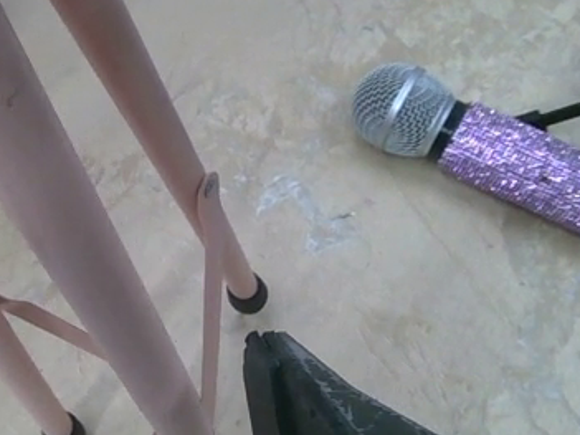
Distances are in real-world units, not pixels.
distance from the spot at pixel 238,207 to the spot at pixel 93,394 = 0.134 m
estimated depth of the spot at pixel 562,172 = 0.396 m
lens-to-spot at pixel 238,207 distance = 0.412 m
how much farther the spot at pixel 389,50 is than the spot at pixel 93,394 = 0.129 m
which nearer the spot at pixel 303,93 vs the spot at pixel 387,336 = the spot at pixel 387,336
